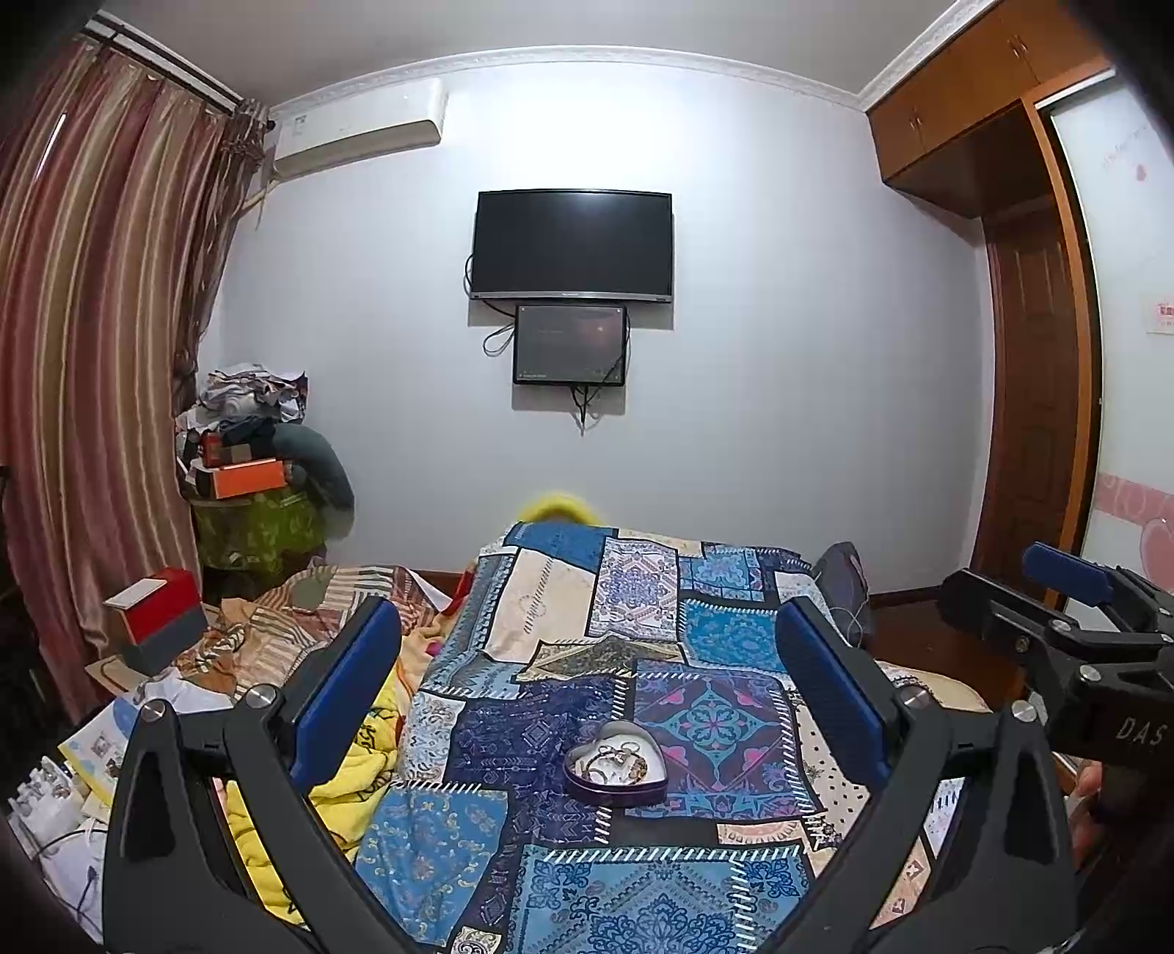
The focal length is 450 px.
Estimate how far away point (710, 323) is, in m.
1.570
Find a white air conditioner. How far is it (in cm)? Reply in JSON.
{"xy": [360, 133], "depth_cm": 128.0}
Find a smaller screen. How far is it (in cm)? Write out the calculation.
Position in the image: (571, 346)
Opposite edges: (512, 344), (628, 350)
Size in the image = sqrt((628 - 512)^2 + (350 - 344)^2) = 116 px
Real size: about 40.3 cm
Distance from the camera = focal length * real size / size in the image = 450 * 40.3 / 116 = 156.3 cm
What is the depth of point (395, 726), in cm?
49.1
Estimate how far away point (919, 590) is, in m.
1.777
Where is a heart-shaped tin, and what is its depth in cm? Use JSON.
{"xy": [615, 764], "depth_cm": 36.8}
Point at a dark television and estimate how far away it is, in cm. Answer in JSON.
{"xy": [571, 246], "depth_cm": 146.0}
